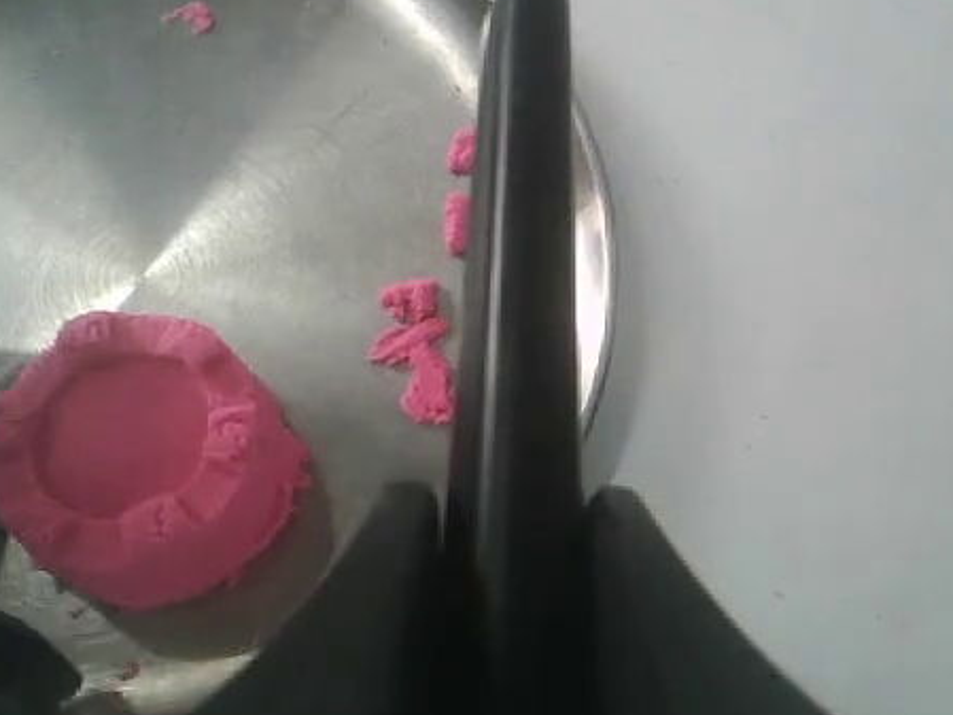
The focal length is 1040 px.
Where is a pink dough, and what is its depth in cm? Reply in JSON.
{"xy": [141, 457], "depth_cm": 24.6}
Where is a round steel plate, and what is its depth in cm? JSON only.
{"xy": [298, 141], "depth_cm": 31.9}
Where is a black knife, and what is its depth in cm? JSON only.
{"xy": [514, 266], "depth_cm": 12.2}
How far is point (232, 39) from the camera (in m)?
0.331
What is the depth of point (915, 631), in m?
0.264
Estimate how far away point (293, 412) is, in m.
0.285
